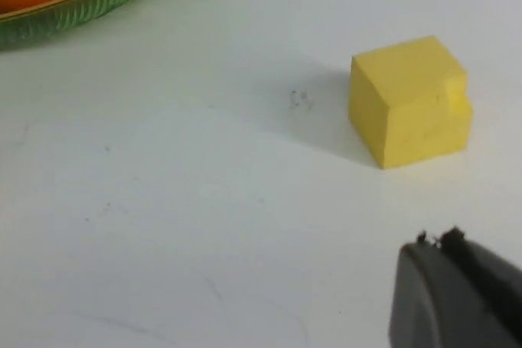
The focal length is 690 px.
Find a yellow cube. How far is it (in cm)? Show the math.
Pixel: (409, 111)
Opposite edges: (349, 117), (465, 88)
Size in the image = sqrt((465 - 349)^2 + (117 - 88)^2) = 120 px
Real size: about 4.8 cm
Depth = focal length * real size / size in the image = 690 * 4.8 / 120 = 27.6 cm
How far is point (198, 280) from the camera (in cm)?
25.4
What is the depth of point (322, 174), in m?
0.282
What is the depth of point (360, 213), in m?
0.266
